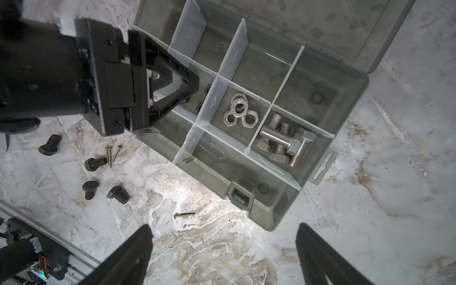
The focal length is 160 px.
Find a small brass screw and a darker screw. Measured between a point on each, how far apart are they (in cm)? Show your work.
Small brass screw: pixel (186, 214), depth: about 28.1 cm
Darker screw: pixel (48, 149), depth: about 33.5 cm
Offset across the image: about 32.1 cm
Depth offset = 33.5 - 28.1 = 5.4 cm
Distance = sqrt(offset across the image^2 + depth offset^2) = sqrt(32.1^2 + 5.4^2) = 32.6 cm
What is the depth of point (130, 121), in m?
0.119
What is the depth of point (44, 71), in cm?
9.3
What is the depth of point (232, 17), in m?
0.194
